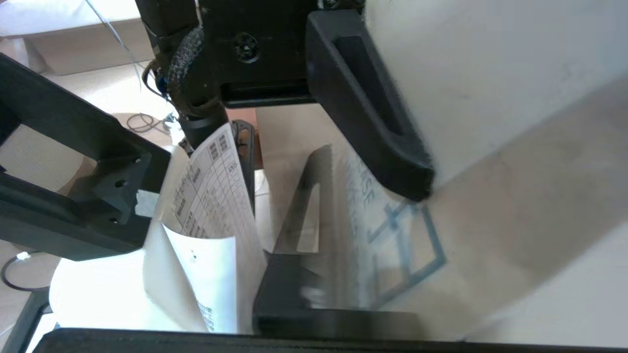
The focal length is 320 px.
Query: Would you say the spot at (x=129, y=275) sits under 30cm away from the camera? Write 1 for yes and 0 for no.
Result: 1
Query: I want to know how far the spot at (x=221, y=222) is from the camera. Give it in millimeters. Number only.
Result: 323
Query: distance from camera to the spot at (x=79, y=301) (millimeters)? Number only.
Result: 189
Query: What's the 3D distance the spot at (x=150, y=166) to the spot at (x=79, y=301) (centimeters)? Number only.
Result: 9.5
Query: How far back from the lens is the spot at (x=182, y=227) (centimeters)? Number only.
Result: 24.6
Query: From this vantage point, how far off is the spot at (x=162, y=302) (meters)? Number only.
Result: 0.209
